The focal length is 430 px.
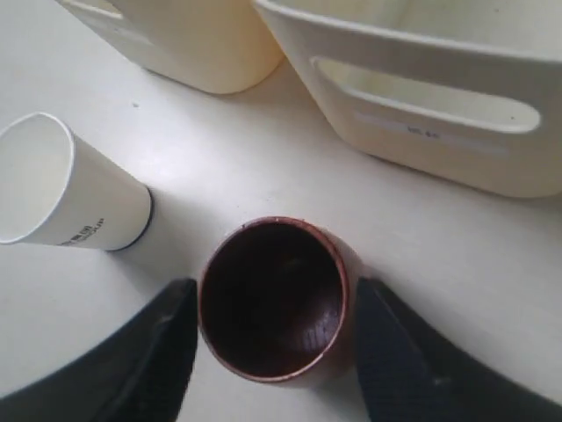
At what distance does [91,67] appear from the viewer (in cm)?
37.5

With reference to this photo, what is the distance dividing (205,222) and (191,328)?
179 millimetres

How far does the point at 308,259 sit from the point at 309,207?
0.045 metres

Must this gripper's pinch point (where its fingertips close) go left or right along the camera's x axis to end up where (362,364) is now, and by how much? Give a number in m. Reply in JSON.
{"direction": "right", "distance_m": 0.021}

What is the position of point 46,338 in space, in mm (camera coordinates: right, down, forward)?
(-160, 99, 300)

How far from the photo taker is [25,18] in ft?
1.412

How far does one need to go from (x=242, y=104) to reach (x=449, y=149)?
0.532ft

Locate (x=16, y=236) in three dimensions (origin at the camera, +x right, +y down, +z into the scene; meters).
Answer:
(-0.141, 0.023, 0.233)

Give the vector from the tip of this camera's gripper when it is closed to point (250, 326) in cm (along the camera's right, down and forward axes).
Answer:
(-1.4, 3.6, 10.0)

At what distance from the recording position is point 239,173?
0.957 feet

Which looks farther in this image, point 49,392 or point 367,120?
point 367,120

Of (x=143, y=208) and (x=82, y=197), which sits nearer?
(x=82, y=197)

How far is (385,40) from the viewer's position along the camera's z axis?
12.5 centimetres

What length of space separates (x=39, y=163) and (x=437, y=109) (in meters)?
0.244

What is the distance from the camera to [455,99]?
10.11 inches

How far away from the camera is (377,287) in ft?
0.363

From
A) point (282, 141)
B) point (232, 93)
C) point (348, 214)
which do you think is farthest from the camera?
point (232, 93)

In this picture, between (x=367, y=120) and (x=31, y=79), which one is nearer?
(x=367, y=120)

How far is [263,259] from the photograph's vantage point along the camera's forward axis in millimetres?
223

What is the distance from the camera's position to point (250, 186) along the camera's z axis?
286 mm

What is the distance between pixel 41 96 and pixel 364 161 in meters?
0.294

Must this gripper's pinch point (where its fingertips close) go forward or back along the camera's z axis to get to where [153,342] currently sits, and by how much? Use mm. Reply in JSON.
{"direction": "back", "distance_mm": 37}

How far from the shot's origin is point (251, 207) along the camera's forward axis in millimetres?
281

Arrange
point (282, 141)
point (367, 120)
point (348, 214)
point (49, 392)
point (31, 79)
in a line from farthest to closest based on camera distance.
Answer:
1. point (31, 79)
2. point (282, 141)
3. point (348, 214)
4. point (367, 120)
5. point (49, 392)

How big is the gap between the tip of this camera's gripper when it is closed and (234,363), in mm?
70

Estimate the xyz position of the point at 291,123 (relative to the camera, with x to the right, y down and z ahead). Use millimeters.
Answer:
(8, -47, 291)

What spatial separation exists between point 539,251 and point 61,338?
297 mm
